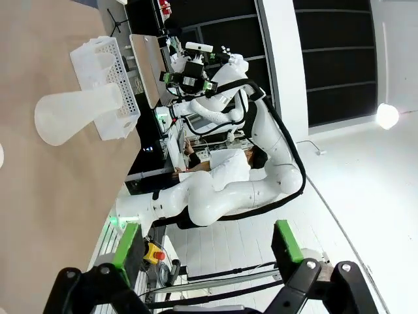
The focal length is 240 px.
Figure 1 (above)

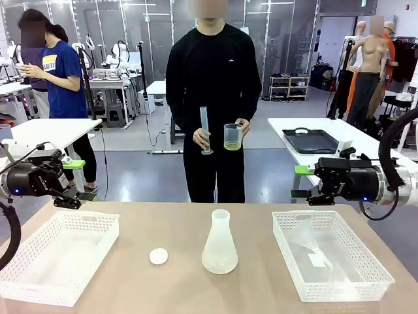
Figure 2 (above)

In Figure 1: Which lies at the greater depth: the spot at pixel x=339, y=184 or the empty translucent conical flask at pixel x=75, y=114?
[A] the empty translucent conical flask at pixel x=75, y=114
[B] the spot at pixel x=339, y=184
B
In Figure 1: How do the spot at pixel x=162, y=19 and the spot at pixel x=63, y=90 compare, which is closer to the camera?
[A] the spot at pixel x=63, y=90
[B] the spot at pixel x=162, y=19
A
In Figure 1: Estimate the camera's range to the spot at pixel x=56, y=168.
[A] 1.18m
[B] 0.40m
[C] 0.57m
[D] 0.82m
B
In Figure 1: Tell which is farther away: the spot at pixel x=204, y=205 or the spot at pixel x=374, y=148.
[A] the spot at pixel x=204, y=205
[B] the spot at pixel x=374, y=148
B
